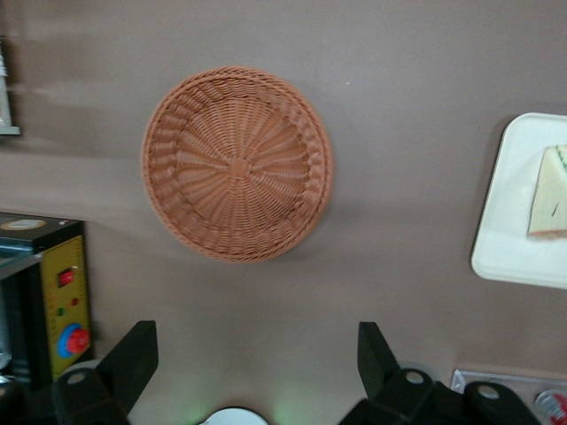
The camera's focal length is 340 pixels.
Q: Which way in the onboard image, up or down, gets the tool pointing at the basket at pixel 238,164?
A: up
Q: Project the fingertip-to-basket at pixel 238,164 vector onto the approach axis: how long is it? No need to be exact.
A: 41 centimeters
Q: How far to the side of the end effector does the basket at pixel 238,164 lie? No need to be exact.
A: 6 centimeters to the left
